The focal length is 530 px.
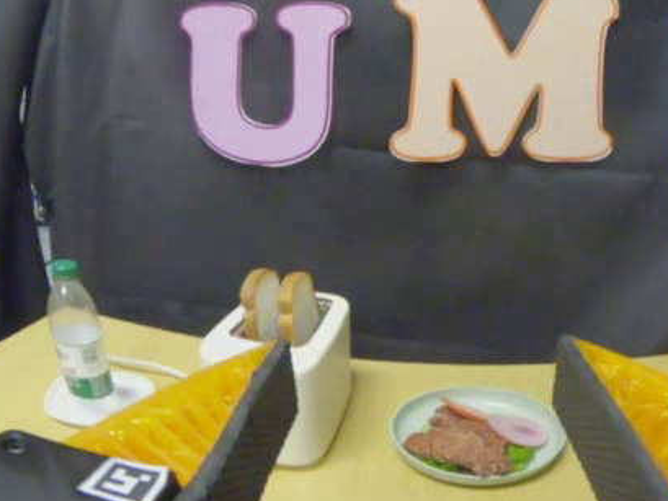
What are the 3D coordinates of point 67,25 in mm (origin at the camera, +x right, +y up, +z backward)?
(-521, 436, -830)

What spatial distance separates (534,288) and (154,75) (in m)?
0.76

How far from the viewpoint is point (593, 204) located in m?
0.77

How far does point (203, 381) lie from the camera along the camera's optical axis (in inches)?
4.93

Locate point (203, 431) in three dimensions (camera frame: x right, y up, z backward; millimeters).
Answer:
(-28, -44, -104)

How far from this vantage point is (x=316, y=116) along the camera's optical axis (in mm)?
814

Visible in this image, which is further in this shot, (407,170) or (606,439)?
(407,170)

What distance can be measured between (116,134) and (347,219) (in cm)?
44.6

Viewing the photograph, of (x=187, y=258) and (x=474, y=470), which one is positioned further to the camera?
(x=187, y=258)

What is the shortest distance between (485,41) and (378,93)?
19.4cm

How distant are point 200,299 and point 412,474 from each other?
21.08 inches

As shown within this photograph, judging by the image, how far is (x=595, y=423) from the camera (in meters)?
0.11

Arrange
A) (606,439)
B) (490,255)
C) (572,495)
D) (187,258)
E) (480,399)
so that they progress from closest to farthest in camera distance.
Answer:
1. (606,439)
2. (572,495)
3. (480,399)
4. (490,255)
5. (187,258)

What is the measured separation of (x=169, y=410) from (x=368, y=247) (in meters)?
0.76

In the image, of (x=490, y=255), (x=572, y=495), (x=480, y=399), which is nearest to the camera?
(x=572, y=495)

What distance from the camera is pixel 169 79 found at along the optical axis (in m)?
0.85

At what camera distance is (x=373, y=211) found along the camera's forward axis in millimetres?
844

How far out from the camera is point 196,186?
34.87 inches

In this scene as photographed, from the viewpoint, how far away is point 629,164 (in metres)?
0.74

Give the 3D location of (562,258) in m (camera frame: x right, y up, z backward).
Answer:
(0.363, -0.026, -0.809)

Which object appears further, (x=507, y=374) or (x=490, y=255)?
(x=490, y=255)

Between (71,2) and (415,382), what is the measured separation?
3.113 feet

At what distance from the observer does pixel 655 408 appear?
96 millimetres
